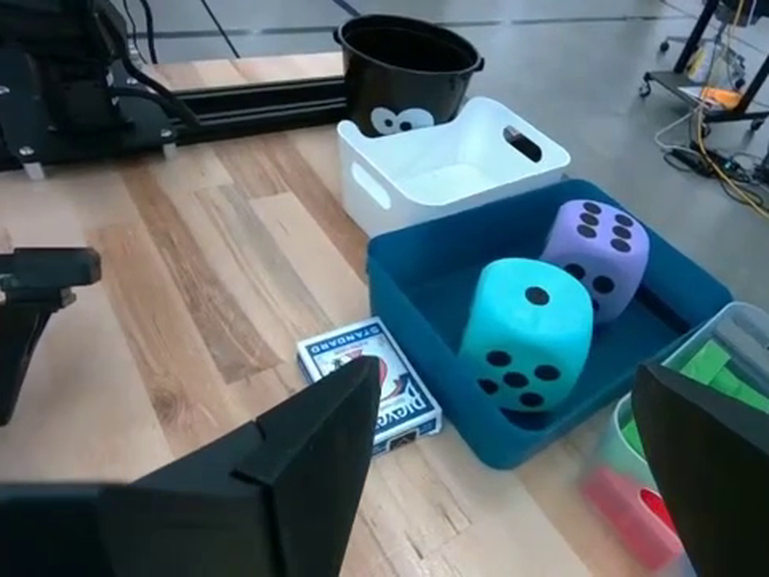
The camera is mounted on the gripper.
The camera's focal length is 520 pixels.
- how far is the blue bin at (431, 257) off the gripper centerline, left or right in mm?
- 34 mm to the left
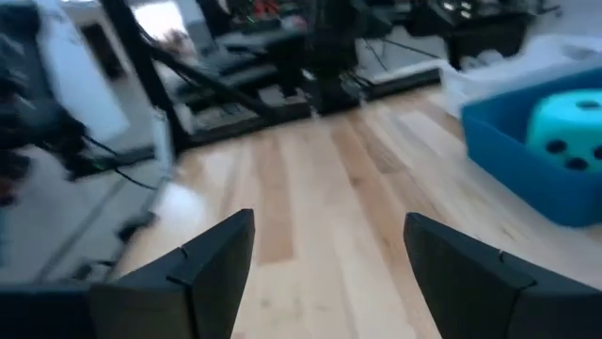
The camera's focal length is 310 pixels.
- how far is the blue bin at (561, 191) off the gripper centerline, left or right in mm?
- 216 mm to the right
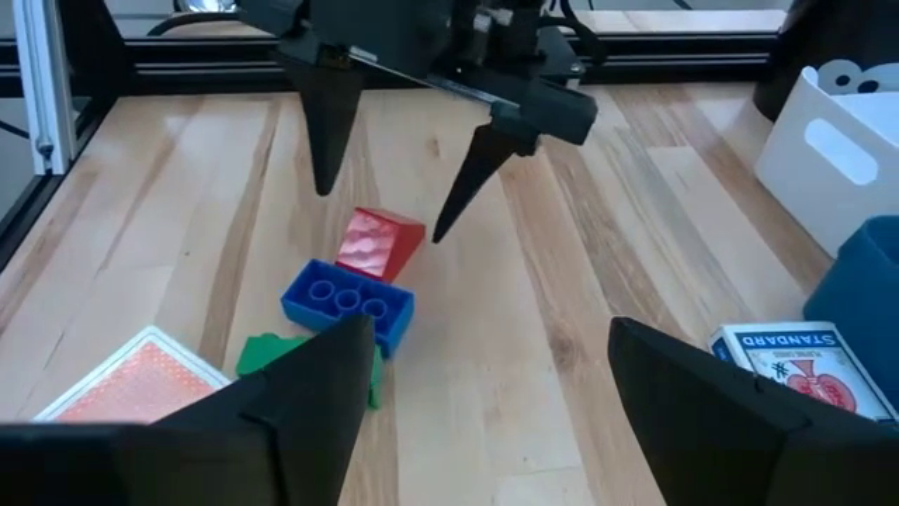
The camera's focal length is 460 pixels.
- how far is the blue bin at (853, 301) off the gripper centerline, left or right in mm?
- 203 mm to the right
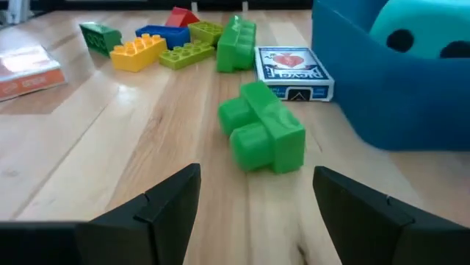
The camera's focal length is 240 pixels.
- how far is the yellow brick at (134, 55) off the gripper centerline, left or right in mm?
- 119 mm to the left
